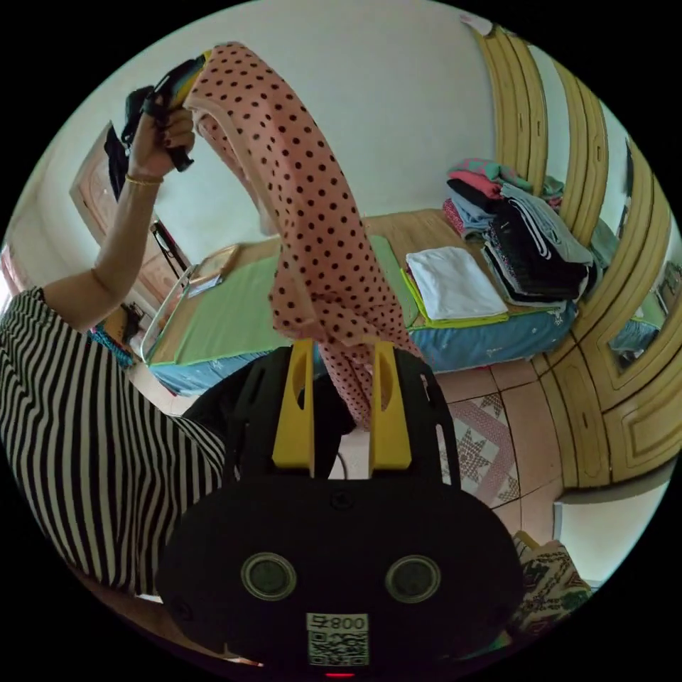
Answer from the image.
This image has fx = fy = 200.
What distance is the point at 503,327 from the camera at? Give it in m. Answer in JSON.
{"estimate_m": 0.756}
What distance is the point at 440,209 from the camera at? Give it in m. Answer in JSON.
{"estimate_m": 1.374}
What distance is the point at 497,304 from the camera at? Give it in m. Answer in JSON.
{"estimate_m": 0.721}
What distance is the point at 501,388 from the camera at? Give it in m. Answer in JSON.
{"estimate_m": 1.170}
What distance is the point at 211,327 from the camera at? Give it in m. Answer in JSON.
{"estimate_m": 1.103}
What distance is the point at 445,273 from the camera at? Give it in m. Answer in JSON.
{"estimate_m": 0.852}
